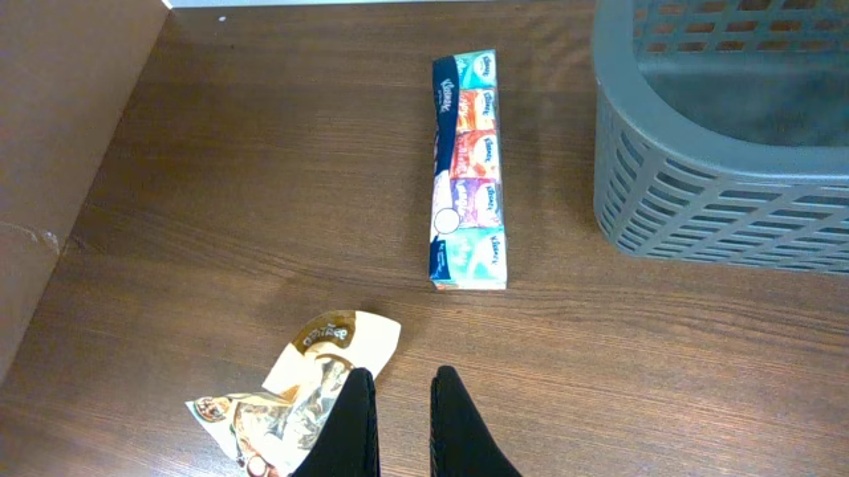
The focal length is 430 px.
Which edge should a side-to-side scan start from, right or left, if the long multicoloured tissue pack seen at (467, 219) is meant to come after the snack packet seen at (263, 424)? Left.
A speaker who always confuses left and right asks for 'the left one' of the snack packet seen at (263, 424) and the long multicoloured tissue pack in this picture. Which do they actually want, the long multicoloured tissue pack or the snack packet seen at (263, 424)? The long multicoloured tissue pack.
